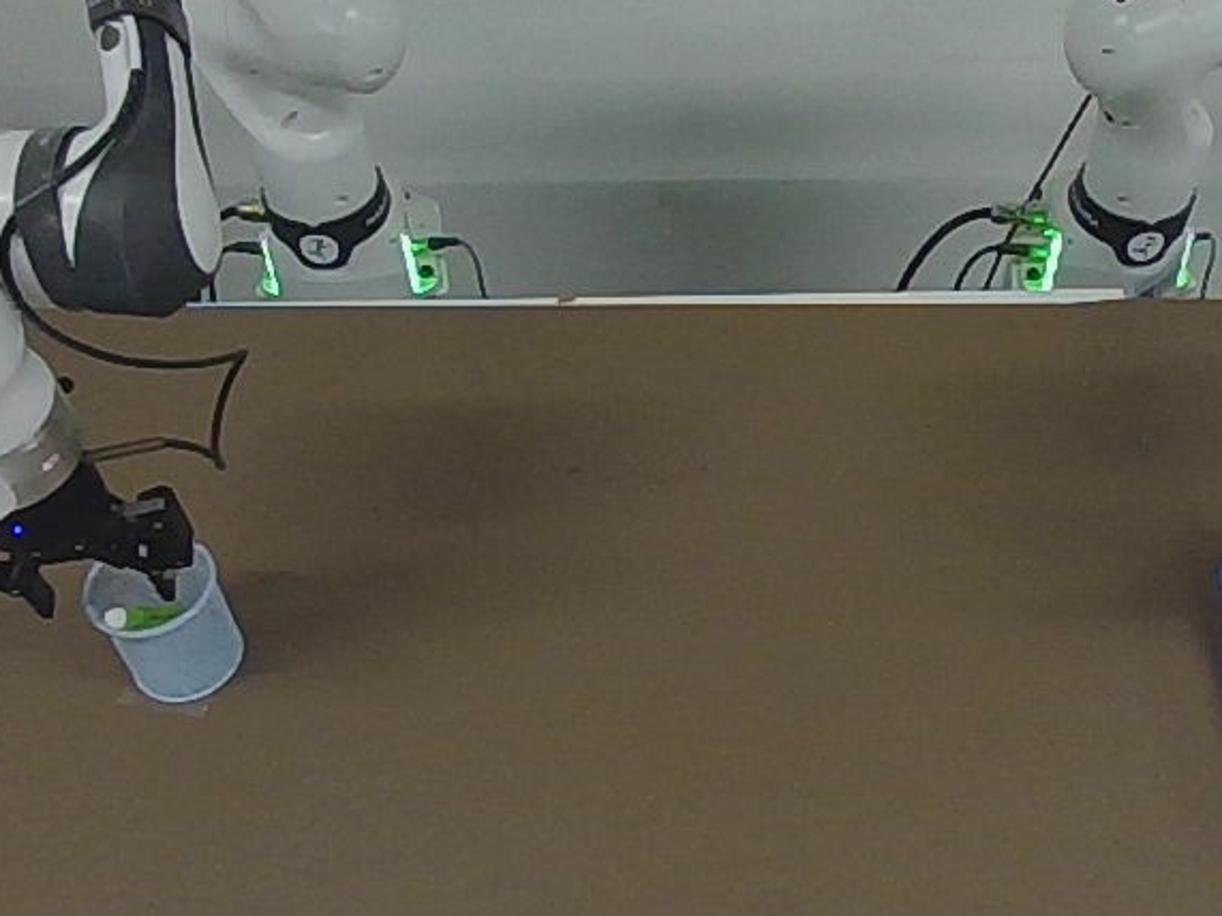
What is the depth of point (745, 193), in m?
1.939
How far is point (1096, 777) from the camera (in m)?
0.968
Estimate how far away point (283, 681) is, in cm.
100.1
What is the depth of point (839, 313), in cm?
124.2
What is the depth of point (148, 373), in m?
1.178
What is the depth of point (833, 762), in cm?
96.9
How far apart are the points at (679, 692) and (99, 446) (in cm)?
56.0
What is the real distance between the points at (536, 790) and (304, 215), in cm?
64.3
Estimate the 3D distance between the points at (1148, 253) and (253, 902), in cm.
101.6
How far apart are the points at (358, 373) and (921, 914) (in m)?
0.684
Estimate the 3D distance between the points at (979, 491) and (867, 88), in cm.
88.6
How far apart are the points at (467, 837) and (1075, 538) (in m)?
0.546
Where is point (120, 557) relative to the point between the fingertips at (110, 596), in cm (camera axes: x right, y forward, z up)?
3.8, -6.5, 2.7
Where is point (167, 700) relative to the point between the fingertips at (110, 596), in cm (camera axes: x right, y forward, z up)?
0.6, 7.8, -8.1
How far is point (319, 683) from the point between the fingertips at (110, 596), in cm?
16.4
